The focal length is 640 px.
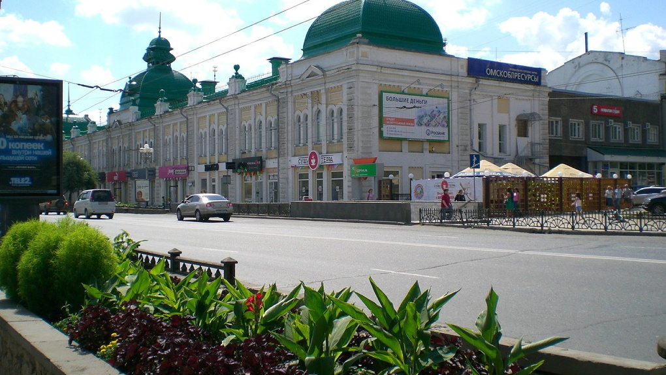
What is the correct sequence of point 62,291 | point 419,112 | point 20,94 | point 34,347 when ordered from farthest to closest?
point 419,112 > point 20,94 > point 62,291 > point 34,347

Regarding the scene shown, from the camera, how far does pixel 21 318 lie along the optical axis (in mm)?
5820

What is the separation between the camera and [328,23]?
42.4 m

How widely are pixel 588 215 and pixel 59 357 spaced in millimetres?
27214

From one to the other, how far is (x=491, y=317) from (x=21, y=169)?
26.5 feet

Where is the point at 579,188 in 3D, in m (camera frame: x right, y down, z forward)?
(13.97, 0.06, 36.09)

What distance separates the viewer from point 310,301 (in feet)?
12.8

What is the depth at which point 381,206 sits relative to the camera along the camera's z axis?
1187 inches

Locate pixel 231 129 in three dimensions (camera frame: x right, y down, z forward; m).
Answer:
(-8.05, -4.63, 50.50)

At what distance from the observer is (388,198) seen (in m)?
38.5

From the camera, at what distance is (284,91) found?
44.2m

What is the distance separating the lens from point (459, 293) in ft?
31.6

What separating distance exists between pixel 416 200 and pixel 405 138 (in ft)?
17.5

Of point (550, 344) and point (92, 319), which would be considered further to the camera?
point (92, 319)

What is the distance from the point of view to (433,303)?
402 centimetres

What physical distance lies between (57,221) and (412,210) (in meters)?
23.2

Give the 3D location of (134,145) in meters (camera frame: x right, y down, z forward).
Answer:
(-21.08, -4.48, 67.75)

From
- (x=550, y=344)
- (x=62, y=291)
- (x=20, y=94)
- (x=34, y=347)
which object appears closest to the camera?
(x=550, y=344)

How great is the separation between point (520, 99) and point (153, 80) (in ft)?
116

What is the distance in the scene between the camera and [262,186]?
4719cm

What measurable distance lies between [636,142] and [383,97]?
88.6 feet

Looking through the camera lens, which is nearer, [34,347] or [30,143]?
[34,347]

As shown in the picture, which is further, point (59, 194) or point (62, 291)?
point (59, 194)
